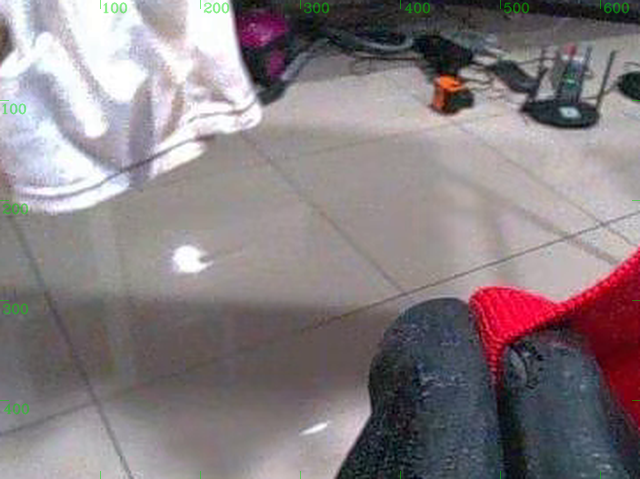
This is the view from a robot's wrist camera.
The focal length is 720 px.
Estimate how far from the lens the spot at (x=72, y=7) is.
442 millimetres
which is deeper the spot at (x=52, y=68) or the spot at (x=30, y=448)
the spot at (x=30, y=448)
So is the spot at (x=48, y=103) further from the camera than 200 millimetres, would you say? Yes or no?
yes
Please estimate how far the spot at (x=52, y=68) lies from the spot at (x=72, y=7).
37 millimetres
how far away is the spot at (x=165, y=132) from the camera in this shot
507 millimetres
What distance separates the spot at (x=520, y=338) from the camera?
77 millimetres
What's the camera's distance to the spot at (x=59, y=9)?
437 millimetres
